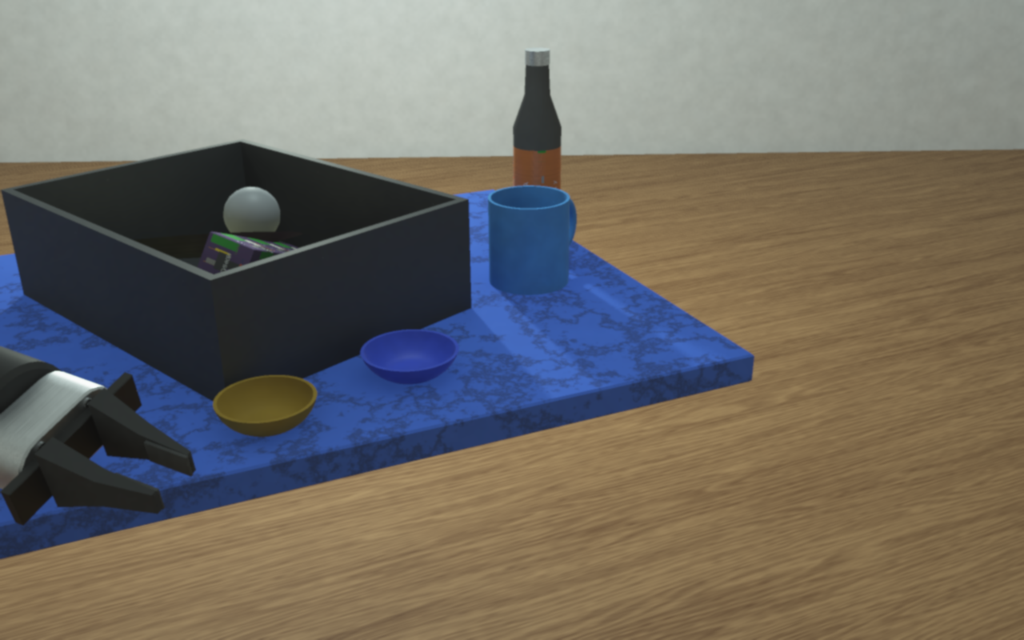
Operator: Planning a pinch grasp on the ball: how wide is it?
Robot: 5.4 cm
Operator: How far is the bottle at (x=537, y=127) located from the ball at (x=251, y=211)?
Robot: 37.5 cm
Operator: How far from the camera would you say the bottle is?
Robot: 120.8 cm
